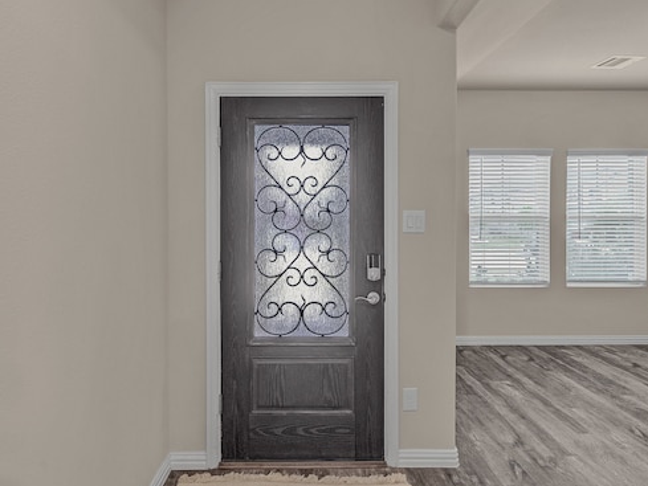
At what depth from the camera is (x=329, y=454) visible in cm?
287

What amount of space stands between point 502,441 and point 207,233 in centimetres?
216

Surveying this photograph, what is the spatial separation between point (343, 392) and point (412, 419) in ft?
1.31

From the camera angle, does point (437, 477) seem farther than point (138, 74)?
Yes

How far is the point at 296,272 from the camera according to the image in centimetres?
286

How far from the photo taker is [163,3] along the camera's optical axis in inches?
106

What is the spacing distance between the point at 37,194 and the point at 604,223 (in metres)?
5.69

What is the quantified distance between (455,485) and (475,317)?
3.11 metres

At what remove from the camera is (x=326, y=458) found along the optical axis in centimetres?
287

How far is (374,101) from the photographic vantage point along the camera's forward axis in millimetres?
2817

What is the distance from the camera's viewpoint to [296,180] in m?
2.84

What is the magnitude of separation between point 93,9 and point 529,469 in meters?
3.00

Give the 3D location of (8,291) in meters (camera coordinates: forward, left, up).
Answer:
(1.27, 0.80, -0.12)

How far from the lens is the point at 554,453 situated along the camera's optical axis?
308 centimetres

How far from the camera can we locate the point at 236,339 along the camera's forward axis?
2.84m

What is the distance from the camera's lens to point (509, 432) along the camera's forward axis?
3.36 m

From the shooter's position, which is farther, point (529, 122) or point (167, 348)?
point (529, 122)

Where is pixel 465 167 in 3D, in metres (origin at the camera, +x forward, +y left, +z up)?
(5.53, -1.49, 0.80)

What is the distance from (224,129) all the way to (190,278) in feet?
2.75

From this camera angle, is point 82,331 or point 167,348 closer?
point 82,331

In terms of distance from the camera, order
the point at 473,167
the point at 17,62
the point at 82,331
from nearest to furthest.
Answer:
1. the point at 17,62
2. the point at 82,331
3. the point at 473,167

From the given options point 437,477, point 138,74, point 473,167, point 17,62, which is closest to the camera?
point 17,62

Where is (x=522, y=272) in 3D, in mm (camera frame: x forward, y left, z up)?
(5641, -2104, -307)
